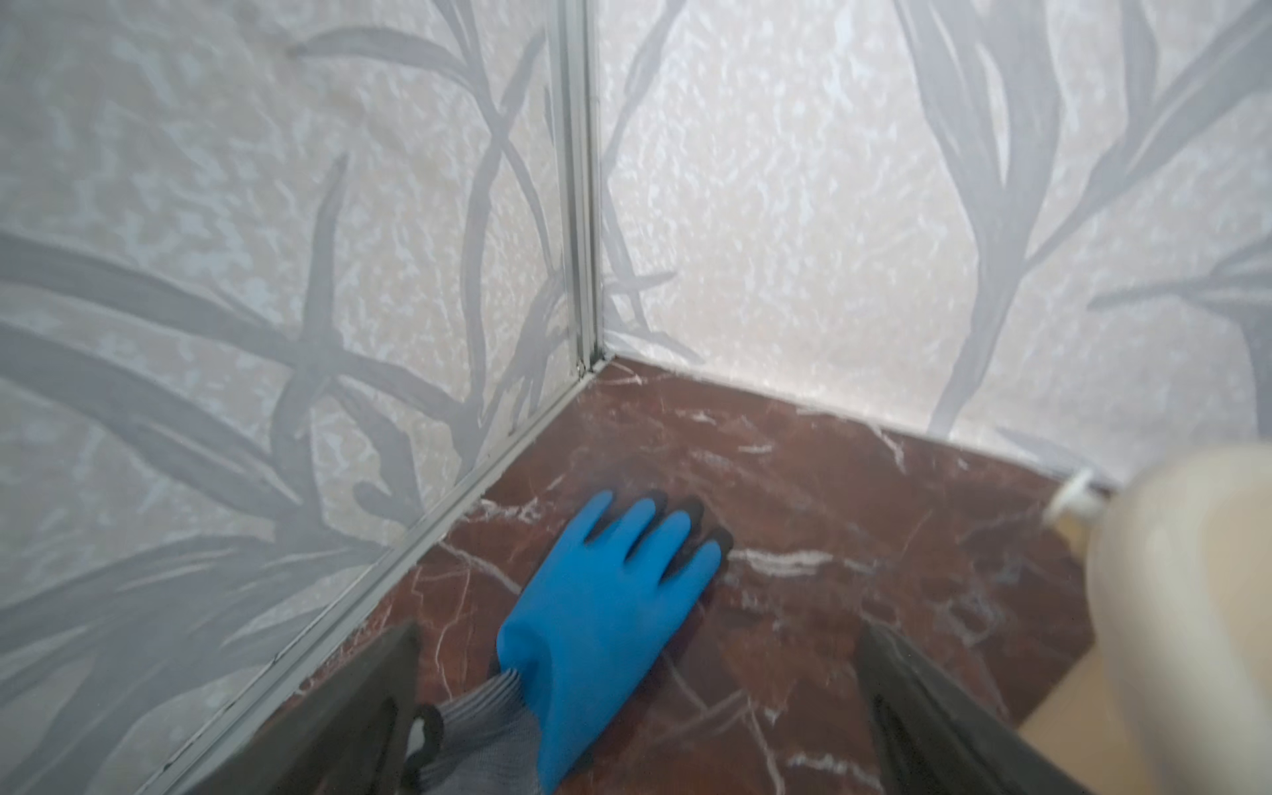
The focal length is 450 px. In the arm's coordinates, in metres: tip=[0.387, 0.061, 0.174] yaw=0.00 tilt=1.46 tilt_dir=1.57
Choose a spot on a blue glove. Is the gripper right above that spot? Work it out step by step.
Blue glove: at (598, 614)
Where the gripper would land: below the image
Offset right in the image ~ -0.014 m
Offset up in the image ~ 0.087 m
Image right, in the arm's axes = (cos(yaw), sin(yaw)) = (cos(0.00), sin(0.00)) = (1.000, 0.000)
Image up, in the arm's axes = (-sin(yaw), cos(yaw)) = (0.000, 1.000)
Move = offset right * image right + offset up * image up = -0.014 * (1.000, 0.000) + 0.087 * (0.000, 1.000) = (-0.014, 0.087) m
Goal = tip + move = (0.387, 0.061) + (-0.014, 0.087) = (0.373, 0.148) m
Length of the move = sqrt((-0.014)**2 + 0.087**2) = 0.088 m
Lined up (within 0.02 m)? 0.088 >= 0.02, so no
